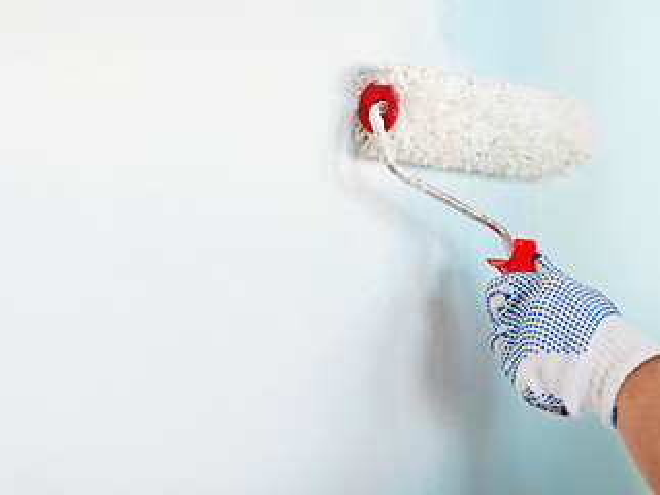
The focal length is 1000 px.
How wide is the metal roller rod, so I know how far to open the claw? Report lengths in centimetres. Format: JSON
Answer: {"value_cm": 0.8}
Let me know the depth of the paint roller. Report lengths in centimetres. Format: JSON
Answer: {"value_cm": 84.2}
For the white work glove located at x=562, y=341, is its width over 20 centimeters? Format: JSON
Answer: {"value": false}
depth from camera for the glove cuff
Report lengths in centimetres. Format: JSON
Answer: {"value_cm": 75.2}
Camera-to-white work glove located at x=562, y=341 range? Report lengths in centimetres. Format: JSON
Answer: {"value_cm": 76.9}
